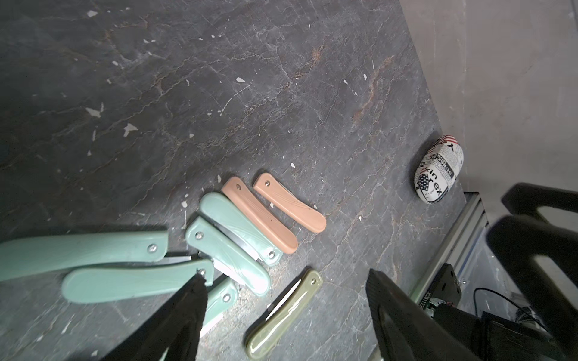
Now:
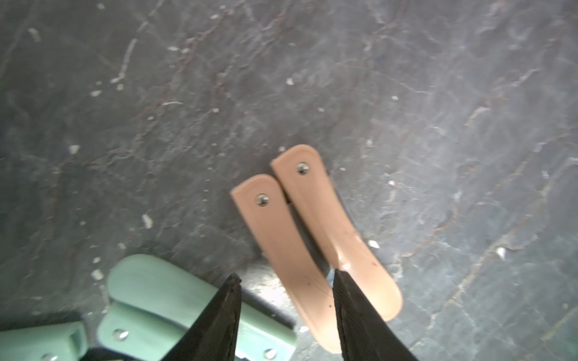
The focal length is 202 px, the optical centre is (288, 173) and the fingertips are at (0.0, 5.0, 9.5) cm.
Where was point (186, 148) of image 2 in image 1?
[244, 148]
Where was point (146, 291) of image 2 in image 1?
[217, 211]
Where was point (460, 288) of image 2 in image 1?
[347, 233]
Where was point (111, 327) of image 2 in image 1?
[196, 230]
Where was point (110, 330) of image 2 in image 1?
[195, 232]
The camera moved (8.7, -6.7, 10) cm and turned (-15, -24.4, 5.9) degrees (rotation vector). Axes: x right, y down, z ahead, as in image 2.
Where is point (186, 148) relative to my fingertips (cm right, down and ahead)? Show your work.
Match in image 1: (244, 148)
Lens distortion: small
Corrected for the turn = (244, 148) rotated by (15, 24.4, -5.9) degrees = (326, 91)
Shift in x = 326 − 186 = 140 px
Pixels from centre = 326 − 288 = 38 px
Depth = (focal length × move right − pixels from centre × move ahead) / shift = (202 × 8.7 − 38 × 10) / 140 = (1757.4 − 380) / 140 = 1377.4 / 140 = 9.8 cm
Right of the camera = (x − centre x) × depth / focal length = (186 − 288) × 9.8 / 202 = -4.9 cm
Down from the camera = (y − centre y) × depth / focal length = (148 − 173) × 9.8 / 202 = -1.2 cm
Offset = (right, down, depth) − fingertips = (-4.9, -1.2, 9.8) − (0.0, 5.0, 9.5) = (-4.9, -6.2, 0.3) cm
Would closing now pinch that exact spot? no
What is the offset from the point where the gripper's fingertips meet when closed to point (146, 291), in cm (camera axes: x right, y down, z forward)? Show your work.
Match in image 1: (217, 211)
Lens distortion: small
Corrected for the turn = (217, 211) rotated by (15, 24.4, -5.9) degrees = (308, 159)
Shift in x = 308 − 146 = 162 px
Pixels from centre = 308 − 288 = 20 px
Depth = (focal length × move right − pixels from centre × move ahead) / shift = (202 × 8.7 − 20 × 10) / 162 = (1757.4 − 200) / 162 = 1557.4 / 162 = 9.6 cm
Right of the camera ≈ -6.8 cm
Down from the camera ≈ 5.3 cm
Offset = (right, down, depth) − fingertips = (-6.8, 5.3, 9.6) − (0.0, 5.0, 9.5) = (-6.8, 0.3, 0.1) cm
Would closing now pinch that exact spot? no
